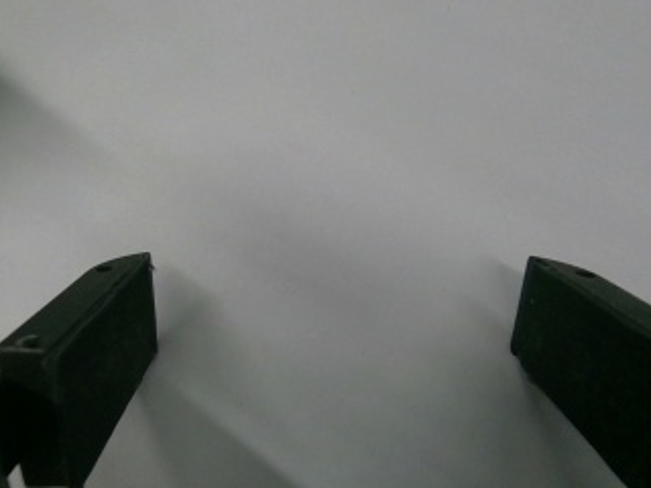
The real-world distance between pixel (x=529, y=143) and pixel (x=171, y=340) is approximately 12 centimetres.
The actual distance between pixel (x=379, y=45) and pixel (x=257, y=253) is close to 9 centimetres.
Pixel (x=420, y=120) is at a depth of 14 centimetres.
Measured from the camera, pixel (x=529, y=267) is 9 centimetres away.
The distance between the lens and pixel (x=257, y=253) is 11 centimetres.
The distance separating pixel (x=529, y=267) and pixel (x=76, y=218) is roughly 11 centimetres.
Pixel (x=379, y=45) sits 15 centimetres from the camera.
